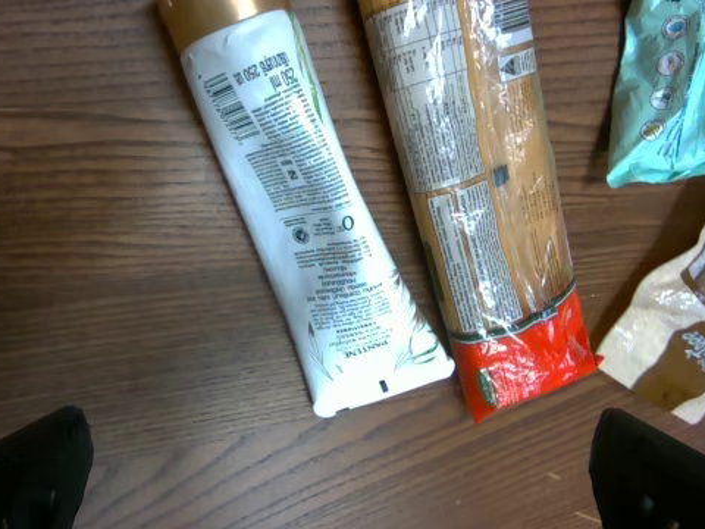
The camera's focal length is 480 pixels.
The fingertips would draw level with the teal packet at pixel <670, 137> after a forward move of 20.2 cm.
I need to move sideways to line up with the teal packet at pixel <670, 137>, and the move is 19.1 cm right.
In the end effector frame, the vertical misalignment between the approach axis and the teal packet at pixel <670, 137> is 2.0 cm up.
